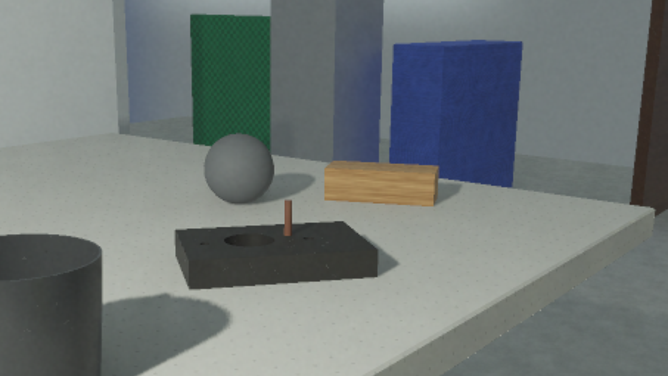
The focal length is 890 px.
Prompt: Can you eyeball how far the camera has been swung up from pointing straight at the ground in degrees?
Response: About 79 deg

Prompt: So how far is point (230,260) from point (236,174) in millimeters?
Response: About 228mm

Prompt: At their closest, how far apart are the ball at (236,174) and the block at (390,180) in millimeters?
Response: About 50mm

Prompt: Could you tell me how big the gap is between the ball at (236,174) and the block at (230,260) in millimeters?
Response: About 138mm

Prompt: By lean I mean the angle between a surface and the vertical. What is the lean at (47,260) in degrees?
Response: About 3 deg

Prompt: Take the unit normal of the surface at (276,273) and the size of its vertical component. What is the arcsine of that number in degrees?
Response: About 0 deg

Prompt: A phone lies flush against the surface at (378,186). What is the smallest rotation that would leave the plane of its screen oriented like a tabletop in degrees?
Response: About 90 deg

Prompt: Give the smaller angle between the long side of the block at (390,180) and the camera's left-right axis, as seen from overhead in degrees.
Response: About 12 deg

